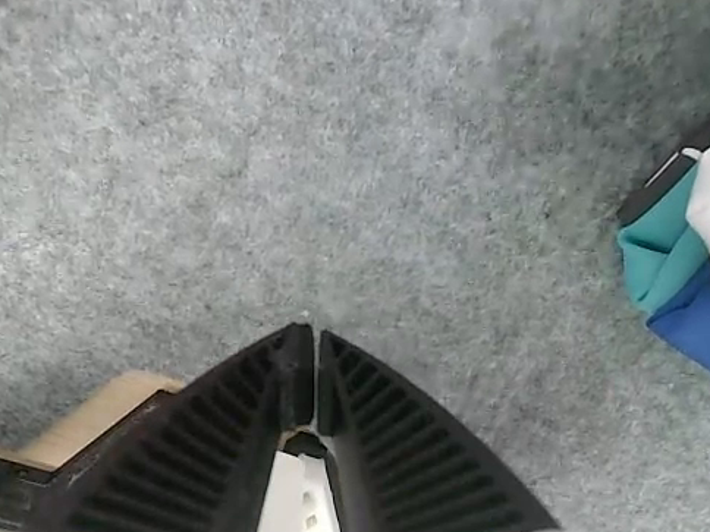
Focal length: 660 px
viewer distance to the surface at 204,353 - 0.235 meters
the surface at 706,314 camera distance - 0.191 meters
the surface at 79,95 camera range - 0.199 meters
estimated depth of the surface at 176,349 - 0.235 meters
Distance (the surface at 495,345, the surface at 204,353) - 0.103 meters
